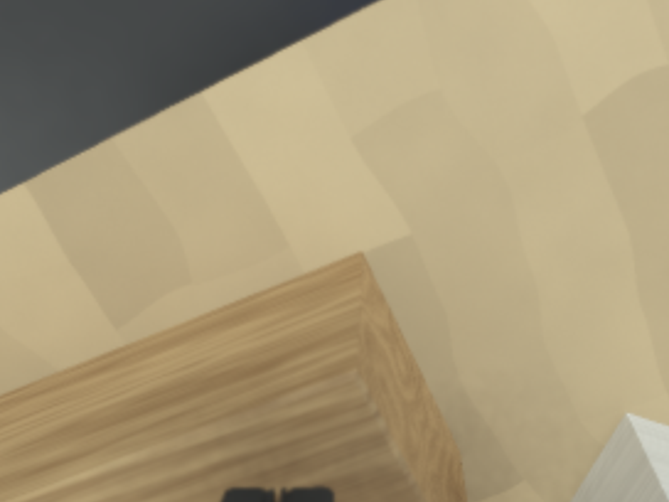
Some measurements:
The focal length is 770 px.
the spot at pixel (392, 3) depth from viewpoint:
149 millimetres.
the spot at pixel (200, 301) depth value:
178 millimetres.
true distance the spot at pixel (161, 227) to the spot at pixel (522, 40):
85 millimetres.
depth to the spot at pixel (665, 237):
165 millimetres.
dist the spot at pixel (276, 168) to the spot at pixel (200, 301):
37 millimetres.
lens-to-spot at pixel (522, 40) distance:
150 millimetres.
